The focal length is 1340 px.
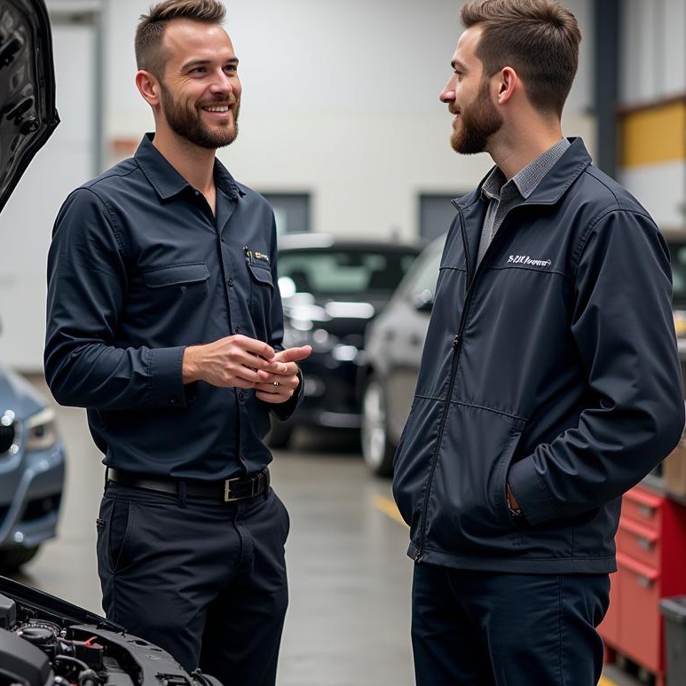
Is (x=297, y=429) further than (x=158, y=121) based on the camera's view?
Yes

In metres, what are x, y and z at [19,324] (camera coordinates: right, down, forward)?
(-4.05, -0.23, 16.68)

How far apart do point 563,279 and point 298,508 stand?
5643 millimetres

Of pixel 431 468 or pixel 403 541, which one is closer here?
pixel 431 468

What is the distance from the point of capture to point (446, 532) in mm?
2373

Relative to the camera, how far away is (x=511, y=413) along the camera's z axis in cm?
233

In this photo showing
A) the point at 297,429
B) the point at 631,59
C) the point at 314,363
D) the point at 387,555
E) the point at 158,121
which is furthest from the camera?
the point at 631,59

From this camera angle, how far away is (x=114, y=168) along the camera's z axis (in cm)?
273

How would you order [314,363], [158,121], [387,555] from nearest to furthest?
[158,121], [387,555], [314,363]

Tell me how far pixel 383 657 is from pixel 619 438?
2908 millimetres

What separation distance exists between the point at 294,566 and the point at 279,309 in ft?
12.1

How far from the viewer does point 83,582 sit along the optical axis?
19.2 ft

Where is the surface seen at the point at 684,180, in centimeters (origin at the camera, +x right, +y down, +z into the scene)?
(391, -186, 1543)

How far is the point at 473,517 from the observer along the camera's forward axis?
2332mm

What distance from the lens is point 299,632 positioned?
530cm

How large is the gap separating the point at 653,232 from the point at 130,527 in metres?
1.12

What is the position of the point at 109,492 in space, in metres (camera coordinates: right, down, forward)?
(-0.46, 0.30, 2.64)

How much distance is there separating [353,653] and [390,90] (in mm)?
13039

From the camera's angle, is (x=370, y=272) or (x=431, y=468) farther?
(x=370, y=272)

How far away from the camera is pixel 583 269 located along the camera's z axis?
230 cm

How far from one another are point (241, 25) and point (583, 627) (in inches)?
605

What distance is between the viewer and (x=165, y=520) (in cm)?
257

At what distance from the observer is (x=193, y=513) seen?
259cm
